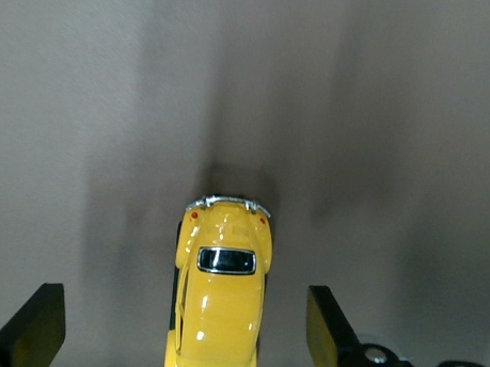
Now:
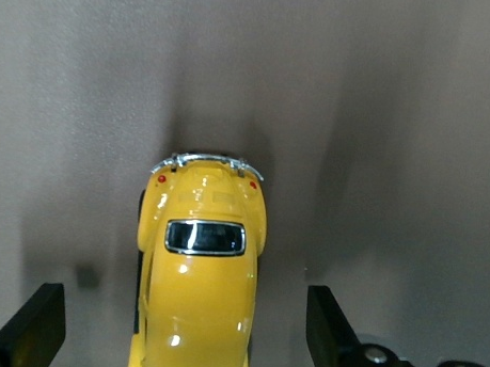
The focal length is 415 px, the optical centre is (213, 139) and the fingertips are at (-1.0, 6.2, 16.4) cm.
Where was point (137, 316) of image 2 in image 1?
[173, 316]
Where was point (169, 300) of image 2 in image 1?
[198, 306]
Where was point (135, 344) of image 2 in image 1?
[171, 337]
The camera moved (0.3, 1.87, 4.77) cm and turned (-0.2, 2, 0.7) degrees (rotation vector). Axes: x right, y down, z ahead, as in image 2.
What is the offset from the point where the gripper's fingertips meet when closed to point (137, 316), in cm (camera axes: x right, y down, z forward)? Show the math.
In image 1: (173, 316)
Lens distortion: small
Corrected for the turn = (173, 316) rotated by (0.2, -2, -0.7) degrees = (161, 316)
Disparity in x = 161 - 137 = 24 px
Pixels from centre = 161 - 213 = -52 px
Depth = (focal length · move right - pixels from centre · move ahead) / disparity = (415 · 0.3 - (-52) · 4.77) / 24 = (124.5 - (-248.04)) / 24 = 372.54 / 24 = 15.5 cm
Right of the camera = (x - centre x) · depth / focal length = (137 - 213) · 15.5 / 415 = -2.8 cm
Down from the camera = (y - centre y) · depth / focal length = (316 - 139) · 15.5 / 415 = 6.6 cm
Offset = (right, down, depth) - fingertips = (-2.8, 6.6, 15.5) - (-1.0, 6.2, 16.4) = (-1.8, 0.4, -0.9) cm
If I closed now, would that point be between the fingertips? yes
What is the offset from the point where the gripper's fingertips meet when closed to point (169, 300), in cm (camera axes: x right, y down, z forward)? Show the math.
In image 1: (198, 306)
Lens distortion: small, but the parallax is too slight for a reliable depth
Depth by eye ≈ 12.5 cm
Right of the camera = (x - centre x) · depth / focal length = (169 - 213) · 12.5 / 415 = -1.3 cm
Down from the camera = (y - centre y) · depth / focal length = (300 - 139) · 12.5 / 415 = 4.8 cm
Offset = (right, down, depth) - fingertips = (-1.3, 4.8, 12.5) - (-1.0, 6.2, 16.4) = (-0.3, -1.4, -3.9) cm
If I closed now, would that point be between the fingertips? maybe
